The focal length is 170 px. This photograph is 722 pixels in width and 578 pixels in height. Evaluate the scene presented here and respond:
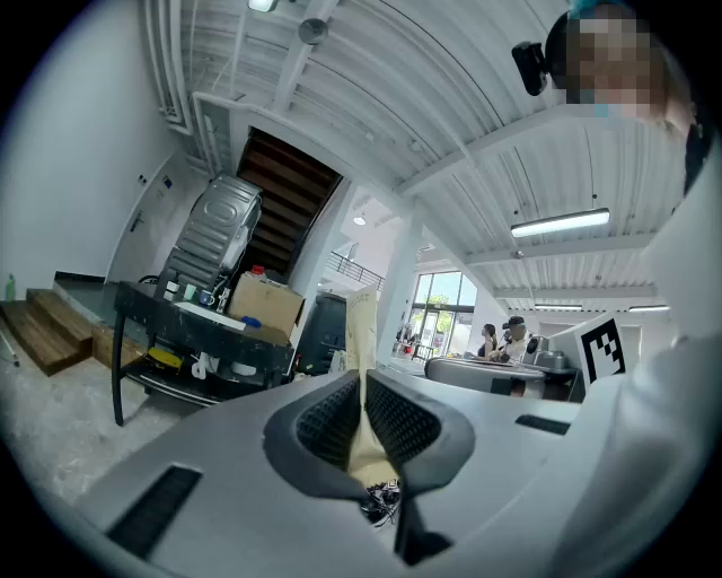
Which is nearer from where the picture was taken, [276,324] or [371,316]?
[371,316]

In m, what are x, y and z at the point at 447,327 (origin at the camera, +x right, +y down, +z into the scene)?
(2.183, 0.996, 3.972)

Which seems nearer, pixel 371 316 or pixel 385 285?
pixel 371 316

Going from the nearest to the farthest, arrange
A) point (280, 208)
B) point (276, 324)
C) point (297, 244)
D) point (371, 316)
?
point (371, 316) → point (276, 324) → point (280, 208) → point (297, 244)

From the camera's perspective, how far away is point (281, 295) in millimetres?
1251

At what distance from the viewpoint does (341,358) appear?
1333mm

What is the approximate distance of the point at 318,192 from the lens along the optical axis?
2.08 metres

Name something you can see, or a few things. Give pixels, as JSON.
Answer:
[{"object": "carton", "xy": [362, 326]}]

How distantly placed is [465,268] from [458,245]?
47.5 centimetres

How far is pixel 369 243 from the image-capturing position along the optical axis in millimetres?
3564

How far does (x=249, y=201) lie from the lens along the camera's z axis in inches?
51.77

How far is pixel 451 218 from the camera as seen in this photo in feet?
7.20

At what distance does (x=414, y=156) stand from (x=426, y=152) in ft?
0.47

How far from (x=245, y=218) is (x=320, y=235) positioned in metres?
0.90

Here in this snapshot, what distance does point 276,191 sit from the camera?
78.00 inches

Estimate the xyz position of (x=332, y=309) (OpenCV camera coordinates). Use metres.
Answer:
(-0.306, 0.229, 1.798)

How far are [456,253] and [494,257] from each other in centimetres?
67.2

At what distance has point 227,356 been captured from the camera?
0.67 meters
